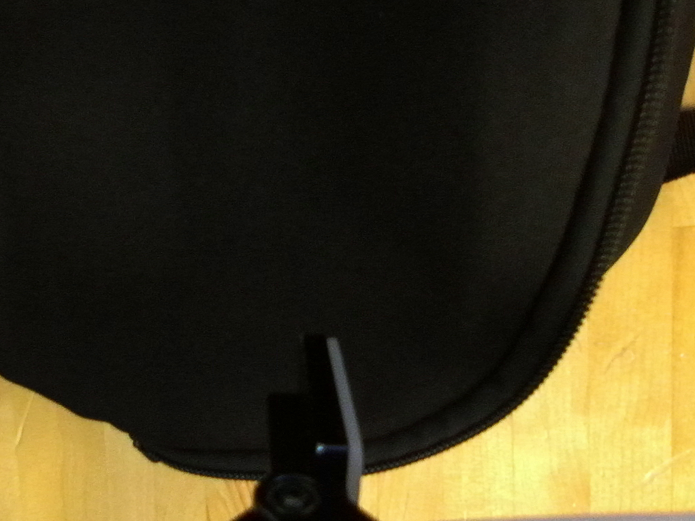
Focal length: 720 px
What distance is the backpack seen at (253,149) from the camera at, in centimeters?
19.9 cm
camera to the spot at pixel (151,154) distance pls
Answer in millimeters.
206 mm
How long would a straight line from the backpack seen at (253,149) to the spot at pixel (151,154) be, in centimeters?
3.2 cm
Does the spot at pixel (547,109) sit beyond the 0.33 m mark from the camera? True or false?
false
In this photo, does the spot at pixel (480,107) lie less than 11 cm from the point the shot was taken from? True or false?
false
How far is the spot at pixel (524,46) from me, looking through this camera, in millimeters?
176 mm
